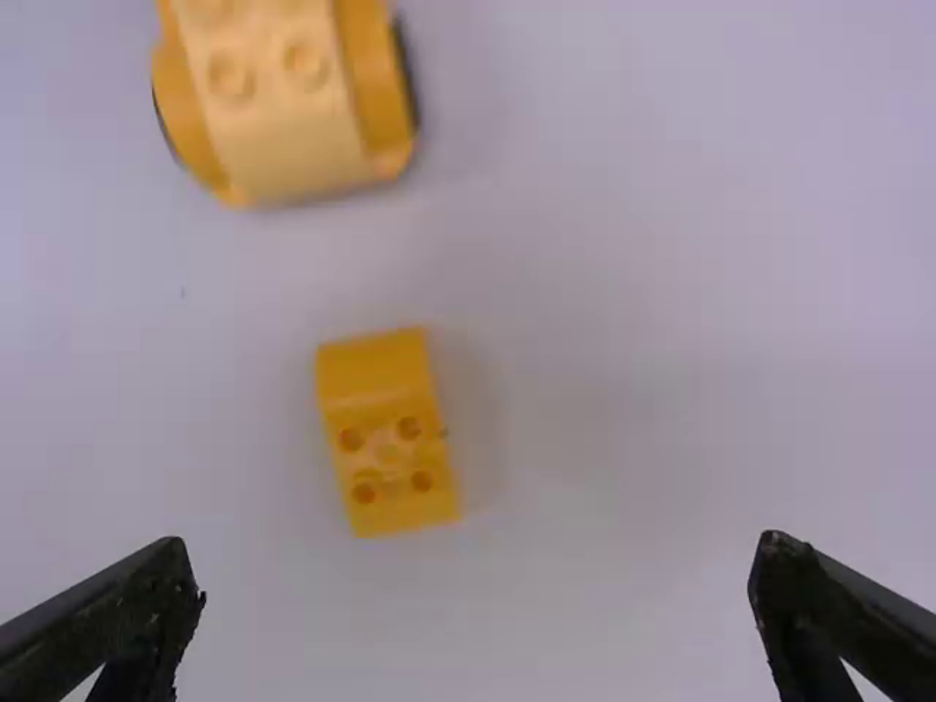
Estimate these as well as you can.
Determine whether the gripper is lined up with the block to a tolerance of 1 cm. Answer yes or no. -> no
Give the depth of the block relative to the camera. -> around 15.2 cm
